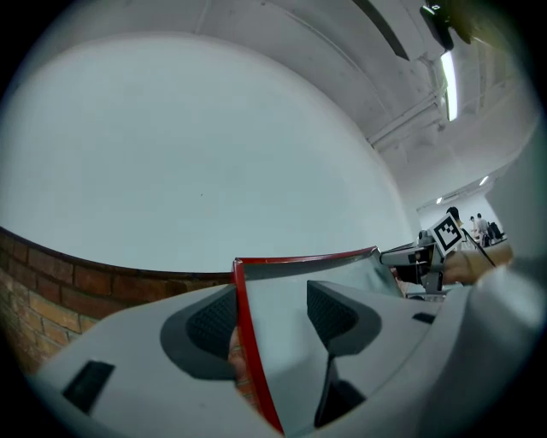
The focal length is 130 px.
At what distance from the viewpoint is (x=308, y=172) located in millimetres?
315

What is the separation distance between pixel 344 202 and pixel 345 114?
1.721 meters

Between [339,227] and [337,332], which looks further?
[339,227]

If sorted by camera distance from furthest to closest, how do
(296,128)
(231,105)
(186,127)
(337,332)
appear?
(296,128)
(231,105)
(186,127)
(337,332)

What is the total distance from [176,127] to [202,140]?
0.056 metres

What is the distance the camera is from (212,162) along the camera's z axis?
18.6 centimetres

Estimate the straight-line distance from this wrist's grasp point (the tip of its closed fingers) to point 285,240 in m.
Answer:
0.108

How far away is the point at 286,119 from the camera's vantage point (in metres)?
0.355

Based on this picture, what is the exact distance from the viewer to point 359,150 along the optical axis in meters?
0.786

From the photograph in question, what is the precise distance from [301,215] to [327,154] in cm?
31.7

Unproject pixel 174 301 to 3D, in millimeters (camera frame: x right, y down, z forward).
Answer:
(-65, 55, 64)

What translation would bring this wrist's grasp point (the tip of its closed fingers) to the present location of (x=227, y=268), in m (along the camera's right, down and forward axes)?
(-0.067, 0.010, 0.045)

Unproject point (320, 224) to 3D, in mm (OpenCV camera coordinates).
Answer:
(102, 13, 276)

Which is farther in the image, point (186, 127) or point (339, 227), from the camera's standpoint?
point (339, 227)

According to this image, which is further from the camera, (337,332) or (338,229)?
(338,229)

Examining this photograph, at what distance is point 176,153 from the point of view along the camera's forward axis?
15.7 centimetres

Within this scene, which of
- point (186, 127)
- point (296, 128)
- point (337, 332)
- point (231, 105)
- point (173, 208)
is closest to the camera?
point (337, 332)

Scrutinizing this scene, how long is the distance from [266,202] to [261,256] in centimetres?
9.0

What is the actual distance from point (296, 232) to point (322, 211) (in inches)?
4.15

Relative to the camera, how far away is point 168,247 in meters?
0.125

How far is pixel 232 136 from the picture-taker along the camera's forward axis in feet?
0.725

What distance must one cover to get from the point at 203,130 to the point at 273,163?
0.490ft

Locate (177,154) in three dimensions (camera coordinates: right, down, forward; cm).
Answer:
(-14.7, -9.9, 15.8)

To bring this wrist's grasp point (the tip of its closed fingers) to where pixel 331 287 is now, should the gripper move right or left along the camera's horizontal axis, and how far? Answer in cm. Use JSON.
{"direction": "right", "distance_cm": 3.7}

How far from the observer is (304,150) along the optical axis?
342mm

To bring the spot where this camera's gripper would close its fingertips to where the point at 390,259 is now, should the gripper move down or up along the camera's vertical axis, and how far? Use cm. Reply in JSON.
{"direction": "down", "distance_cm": 3.1}

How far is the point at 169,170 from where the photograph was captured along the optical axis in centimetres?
14.7
